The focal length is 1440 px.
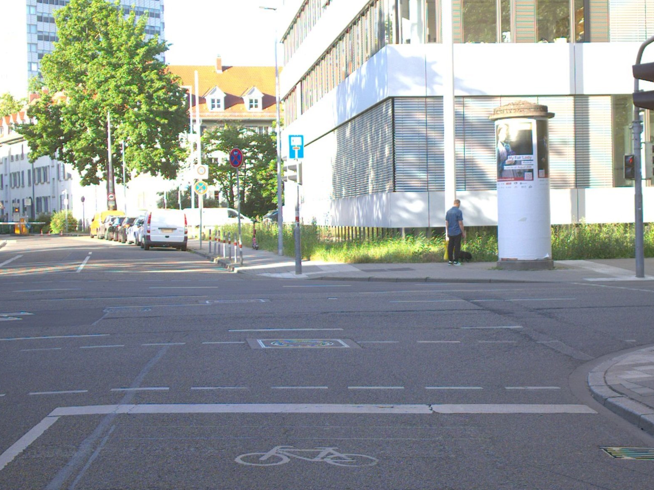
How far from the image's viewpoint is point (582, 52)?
155ft

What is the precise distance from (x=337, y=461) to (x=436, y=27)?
39.3 m

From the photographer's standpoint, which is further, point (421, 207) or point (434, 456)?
point (421, 207)

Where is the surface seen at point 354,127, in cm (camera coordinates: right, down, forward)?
(118, -501, 6146)

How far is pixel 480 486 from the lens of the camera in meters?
8.38

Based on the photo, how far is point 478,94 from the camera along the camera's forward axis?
47.1 metres

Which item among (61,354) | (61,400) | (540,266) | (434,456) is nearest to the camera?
(434,456)

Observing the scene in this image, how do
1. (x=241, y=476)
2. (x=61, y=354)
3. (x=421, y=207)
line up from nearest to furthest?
1. (x=241, y=476)
2. (x=61, y=354)
3. (x=421, y=207)

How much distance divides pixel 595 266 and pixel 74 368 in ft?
77.6

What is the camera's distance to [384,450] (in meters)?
9.60

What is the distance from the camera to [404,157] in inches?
1863

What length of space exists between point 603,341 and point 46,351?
6559mm

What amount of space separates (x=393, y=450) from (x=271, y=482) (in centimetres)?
146

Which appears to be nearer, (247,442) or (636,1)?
(247,442)

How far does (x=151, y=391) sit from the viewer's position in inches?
498

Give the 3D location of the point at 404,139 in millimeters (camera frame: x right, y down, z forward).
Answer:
(2554, -3468, 47452)

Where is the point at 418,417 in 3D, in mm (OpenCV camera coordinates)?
(710, 1325, 11107)

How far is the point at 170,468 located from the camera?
347 inches

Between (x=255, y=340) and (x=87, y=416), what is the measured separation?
614 cm

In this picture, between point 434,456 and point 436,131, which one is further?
point 436,131

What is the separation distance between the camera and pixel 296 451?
9522mm

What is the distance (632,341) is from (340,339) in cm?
350

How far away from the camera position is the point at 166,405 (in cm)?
1169
